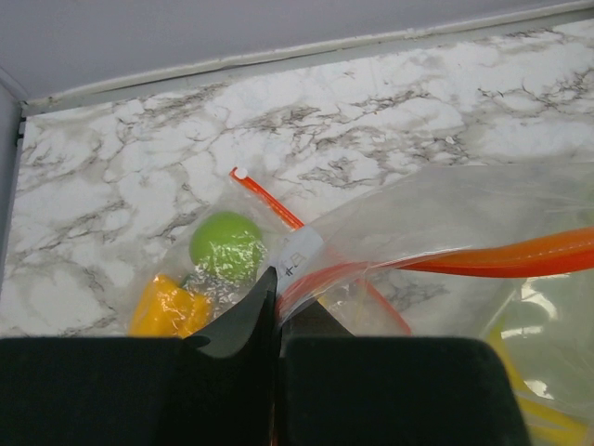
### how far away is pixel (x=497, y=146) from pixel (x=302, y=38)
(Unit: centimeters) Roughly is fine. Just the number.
30

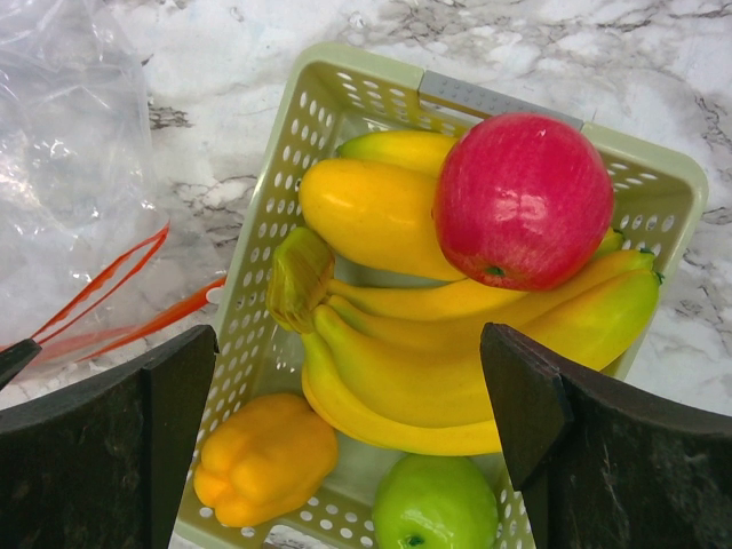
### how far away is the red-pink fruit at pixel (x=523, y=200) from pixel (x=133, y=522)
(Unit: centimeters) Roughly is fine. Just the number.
16

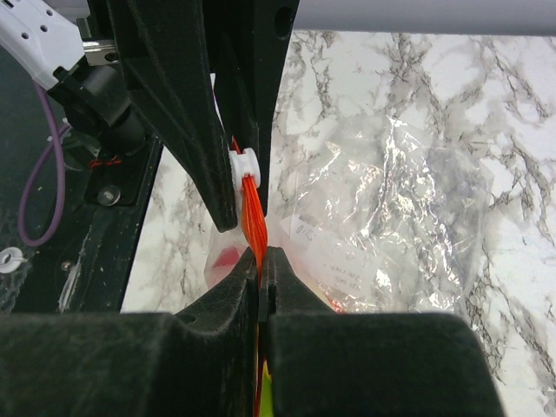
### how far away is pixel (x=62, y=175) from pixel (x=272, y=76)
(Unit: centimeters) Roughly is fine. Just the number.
33

